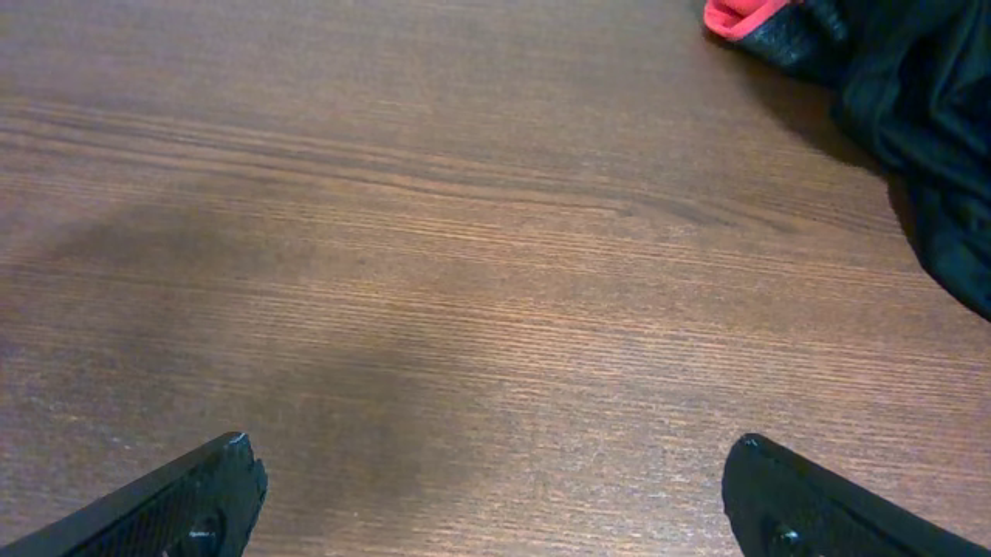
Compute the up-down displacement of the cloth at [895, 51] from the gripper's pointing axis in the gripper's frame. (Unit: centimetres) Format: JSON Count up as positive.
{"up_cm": 7.0}
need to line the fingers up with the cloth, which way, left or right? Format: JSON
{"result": "right"}
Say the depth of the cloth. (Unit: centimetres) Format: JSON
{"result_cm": 27.7}
